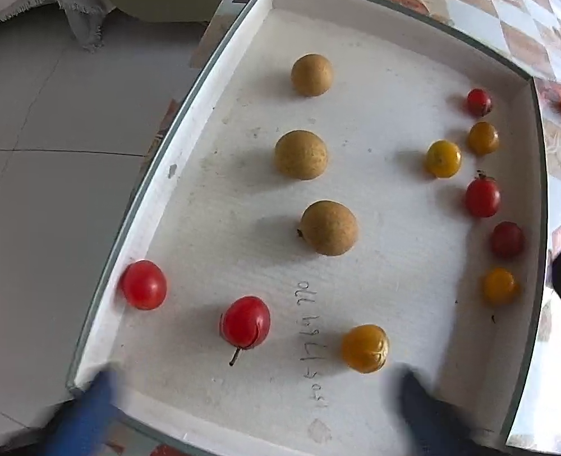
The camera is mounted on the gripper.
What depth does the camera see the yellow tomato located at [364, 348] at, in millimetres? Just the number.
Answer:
143
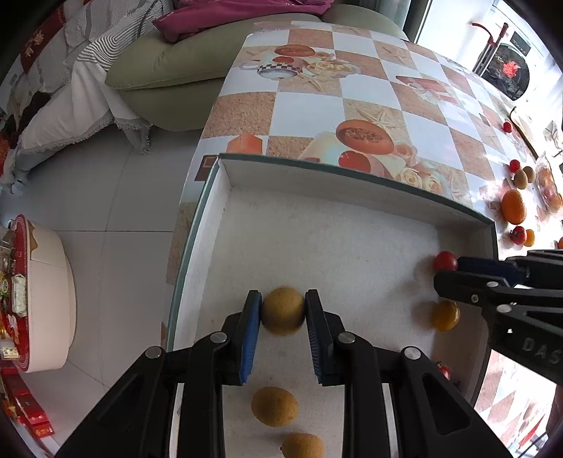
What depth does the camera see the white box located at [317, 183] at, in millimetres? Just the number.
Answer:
132
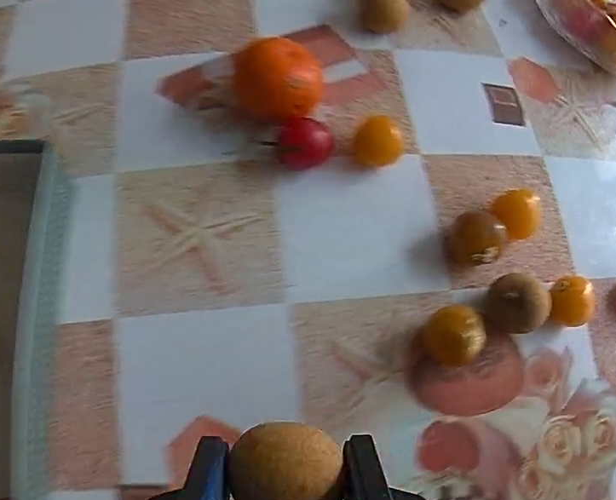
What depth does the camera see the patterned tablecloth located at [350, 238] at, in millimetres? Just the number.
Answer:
210
